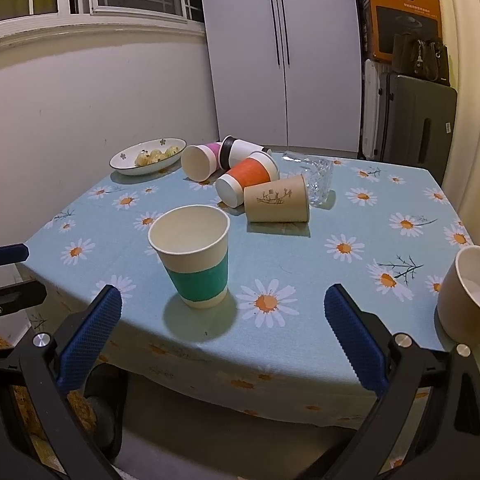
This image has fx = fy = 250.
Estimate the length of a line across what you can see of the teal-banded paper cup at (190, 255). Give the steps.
True size ≈ 6.2 cm
Edges: (158, 254), (227, 257)
Apparent size = √((227 - 158)² + (257 - 254)²) = 69 px
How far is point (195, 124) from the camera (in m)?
1.533
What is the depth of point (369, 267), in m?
0.269
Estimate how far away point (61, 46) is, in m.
0.572
